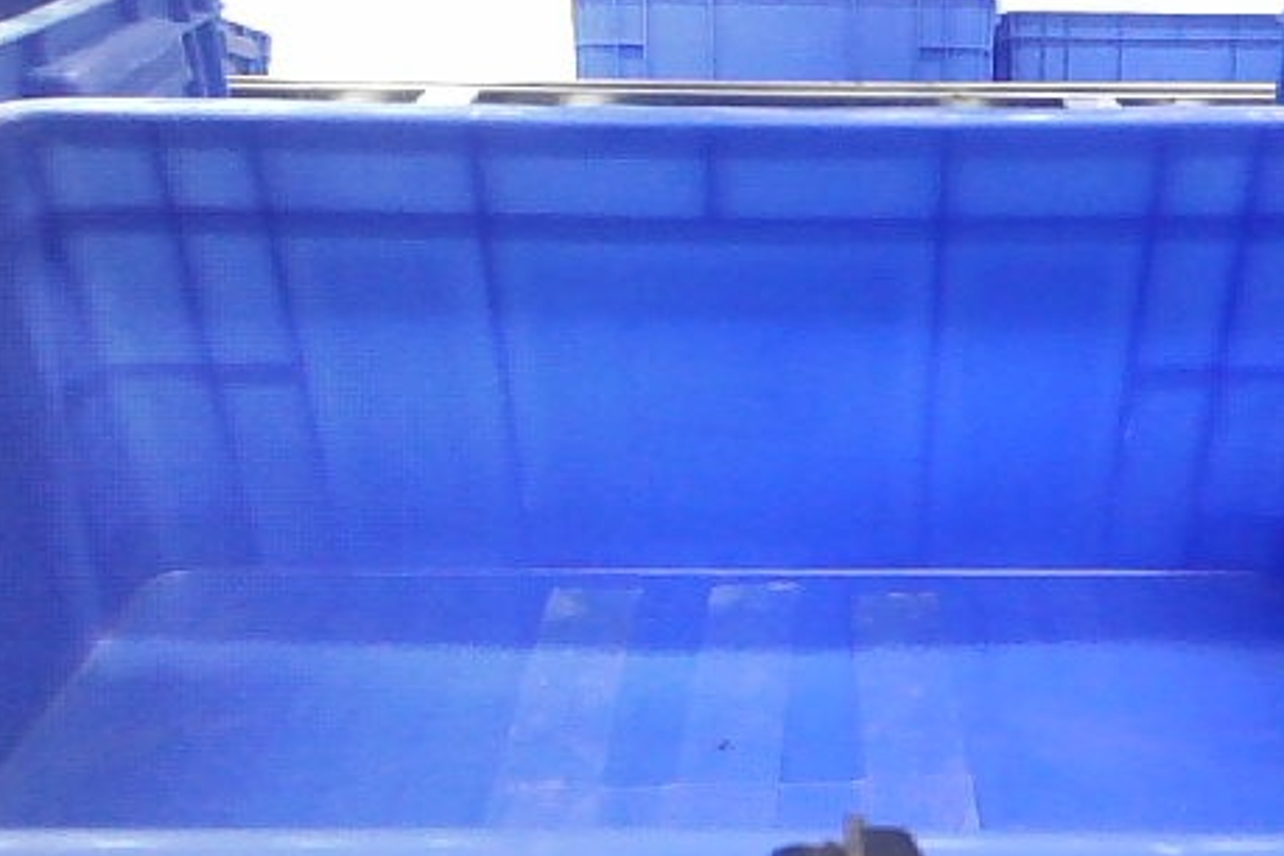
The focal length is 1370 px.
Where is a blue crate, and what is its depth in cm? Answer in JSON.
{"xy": [756, 20], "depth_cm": 142.5}
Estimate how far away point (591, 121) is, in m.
0.404
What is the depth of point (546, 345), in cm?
43.9
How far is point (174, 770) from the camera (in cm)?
39.9
